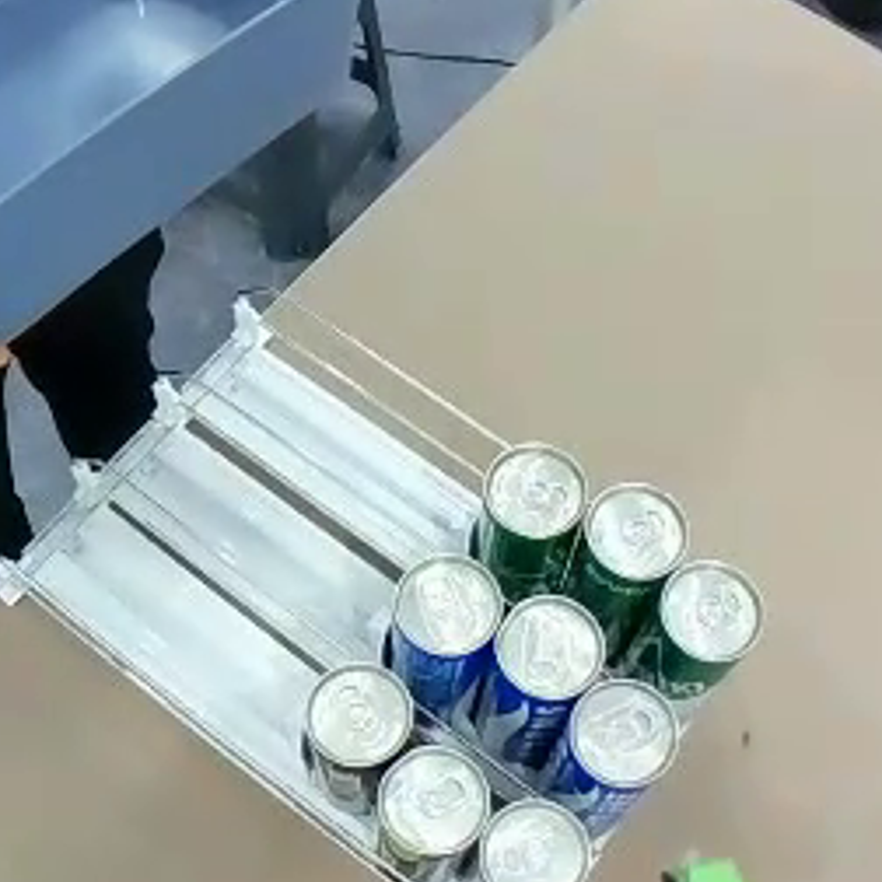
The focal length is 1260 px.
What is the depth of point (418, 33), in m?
2.11
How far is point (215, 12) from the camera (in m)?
0.64
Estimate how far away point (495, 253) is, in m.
0.84
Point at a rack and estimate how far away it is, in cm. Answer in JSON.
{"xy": [232, 561], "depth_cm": 74.7}
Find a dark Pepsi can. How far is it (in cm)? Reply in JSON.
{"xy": [449, 600], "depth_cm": 59.1}
